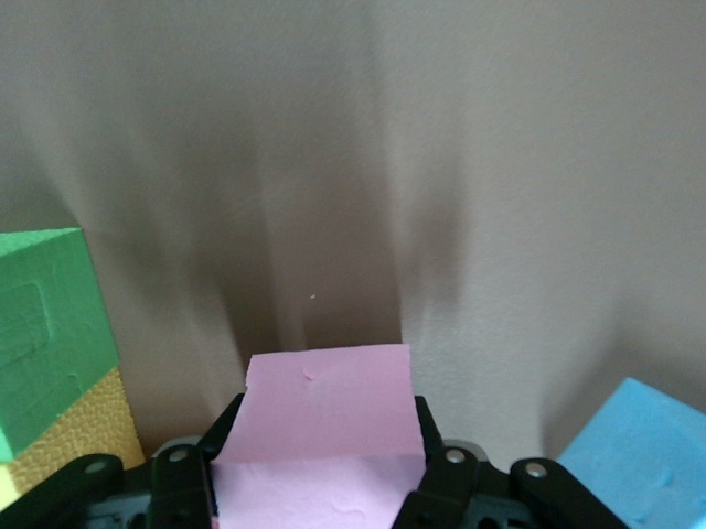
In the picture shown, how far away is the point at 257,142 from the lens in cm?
15.6

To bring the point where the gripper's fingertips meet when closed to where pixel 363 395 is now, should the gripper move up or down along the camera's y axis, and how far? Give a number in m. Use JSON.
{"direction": "up", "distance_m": 0.019}

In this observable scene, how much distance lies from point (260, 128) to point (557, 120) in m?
0.106

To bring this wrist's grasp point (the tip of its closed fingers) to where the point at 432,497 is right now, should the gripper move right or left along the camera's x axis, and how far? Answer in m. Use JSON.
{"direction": "right", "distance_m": 0.027}

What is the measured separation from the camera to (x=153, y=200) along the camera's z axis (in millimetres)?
163

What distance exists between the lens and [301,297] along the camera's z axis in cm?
17.4

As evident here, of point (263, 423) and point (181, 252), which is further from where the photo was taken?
point (181, 252)

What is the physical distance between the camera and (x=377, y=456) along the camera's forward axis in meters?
0.121

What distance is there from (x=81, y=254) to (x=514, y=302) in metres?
0.174

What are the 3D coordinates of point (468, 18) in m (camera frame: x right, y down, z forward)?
(0.037, -0.083, 0.141)

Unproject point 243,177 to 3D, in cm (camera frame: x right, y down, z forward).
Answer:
(-4.2, -3.4, 16.0)

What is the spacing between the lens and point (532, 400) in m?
0.187

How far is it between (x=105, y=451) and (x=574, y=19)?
0.240m

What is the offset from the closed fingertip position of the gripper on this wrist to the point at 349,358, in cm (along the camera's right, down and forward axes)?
(0.7, -2.7, 0.2)

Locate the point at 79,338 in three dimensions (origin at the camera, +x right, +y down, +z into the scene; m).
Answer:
(-0.107, 0.027, 0.164)

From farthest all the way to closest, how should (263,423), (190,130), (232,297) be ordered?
(232,297)
(190,130)
(263,423)

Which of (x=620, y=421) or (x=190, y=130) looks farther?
(x=620, y=421)

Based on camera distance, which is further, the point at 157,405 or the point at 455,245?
the point at 157,405

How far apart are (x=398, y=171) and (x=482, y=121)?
0.034m

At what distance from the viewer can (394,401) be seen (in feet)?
0.466

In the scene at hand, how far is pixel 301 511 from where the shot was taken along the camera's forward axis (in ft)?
0.417

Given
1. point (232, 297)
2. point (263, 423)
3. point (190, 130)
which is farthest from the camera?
point (232, 297)

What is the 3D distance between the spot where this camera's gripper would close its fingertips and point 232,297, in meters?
0.066

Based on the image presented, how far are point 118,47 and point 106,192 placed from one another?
52 millimetres

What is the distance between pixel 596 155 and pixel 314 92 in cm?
10.3

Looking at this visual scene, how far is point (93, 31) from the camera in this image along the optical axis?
0.477 feet

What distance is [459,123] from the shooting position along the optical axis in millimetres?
152
